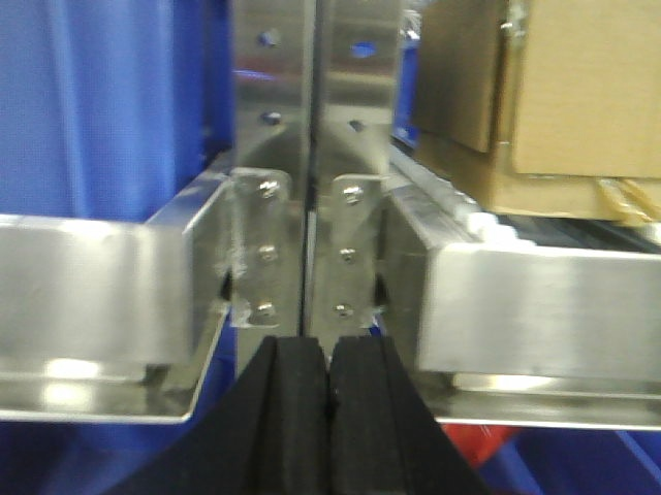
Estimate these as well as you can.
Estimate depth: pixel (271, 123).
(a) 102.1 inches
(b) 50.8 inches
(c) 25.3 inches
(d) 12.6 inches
d

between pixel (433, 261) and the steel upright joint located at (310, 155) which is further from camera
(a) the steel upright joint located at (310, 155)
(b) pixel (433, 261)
a

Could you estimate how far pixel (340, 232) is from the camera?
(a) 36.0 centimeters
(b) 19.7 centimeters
a

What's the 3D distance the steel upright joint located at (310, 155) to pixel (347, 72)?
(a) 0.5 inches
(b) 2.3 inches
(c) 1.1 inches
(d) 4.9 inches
b

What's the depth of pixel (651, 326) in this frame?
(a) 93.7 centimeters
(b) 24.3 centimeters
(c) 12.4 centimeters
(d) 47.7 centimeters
b

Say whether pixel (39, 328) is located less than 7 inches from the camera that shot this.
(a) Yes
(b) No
b

